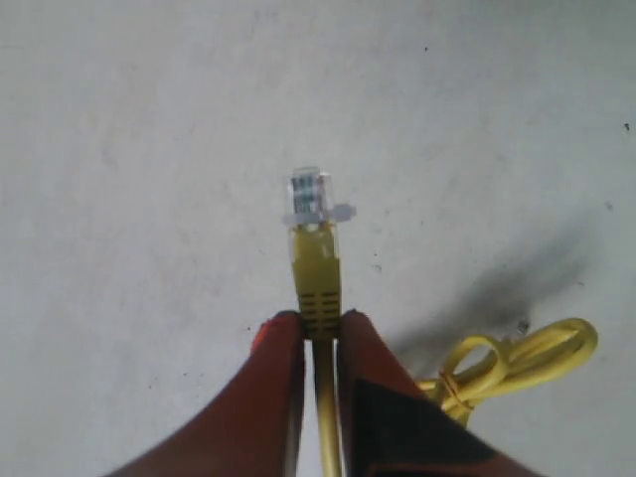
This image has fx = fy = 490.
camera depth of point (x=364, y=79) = 248 mm.
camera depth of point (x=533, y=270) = 248 mm.
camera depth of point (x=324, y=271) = 113 mm.
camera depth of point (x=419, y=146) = 248 mm.
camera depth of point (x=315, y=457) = 260 mm.
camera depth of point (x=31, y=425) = 298 mm.
